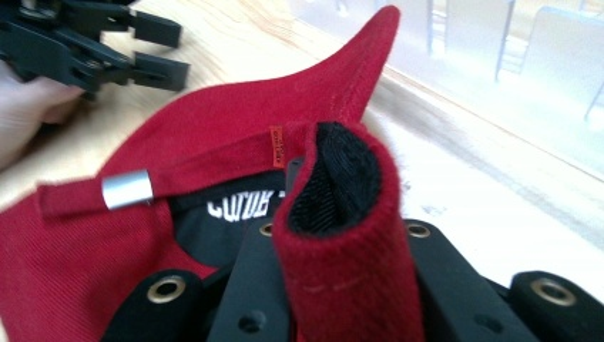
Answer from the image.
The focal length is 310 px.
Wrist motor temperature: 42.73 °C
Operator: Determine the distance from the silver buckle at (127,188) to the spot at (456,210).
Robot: 17.1 cm.
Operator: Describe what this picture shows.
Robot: A black gripper is over a red cap with a black lining and a silver buckle on its strap, with another black gripper at the upper left and a clear plastic object at the upper right.
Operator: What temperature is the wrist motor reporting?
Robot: The wrist motor is reporting 42.73 °C.
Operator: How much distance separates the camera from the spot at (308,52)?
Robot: 24.3 cm.
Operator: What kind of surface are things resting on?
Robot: A light wooden surface
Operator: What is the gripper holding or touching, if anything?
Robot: A red fabric cap
